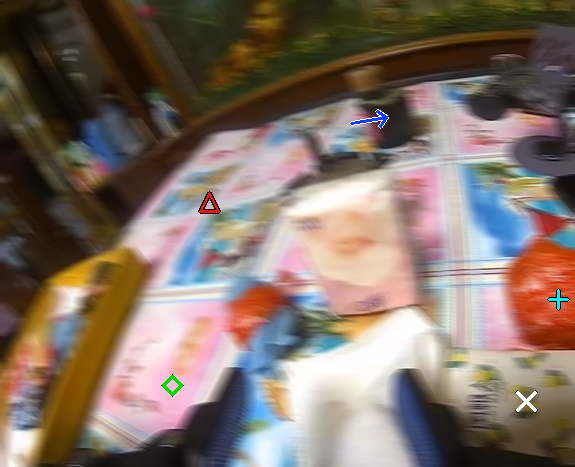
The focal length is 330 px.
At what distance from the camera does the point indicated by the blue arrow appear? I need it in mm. roughly 323 millimetres
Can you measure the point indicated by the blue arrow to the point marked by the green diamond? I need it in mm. roughly 323 millimetres
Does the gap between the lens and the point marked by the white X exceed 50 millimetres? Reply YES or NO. YES
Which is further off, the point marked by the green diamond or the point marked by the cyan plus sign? the point marked by the green diamond
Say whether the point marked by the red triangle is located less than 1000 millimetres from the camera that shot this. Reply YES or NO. YES
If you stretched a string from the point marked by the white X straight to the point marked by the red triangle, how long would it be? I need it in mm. roughly 437 millimetres
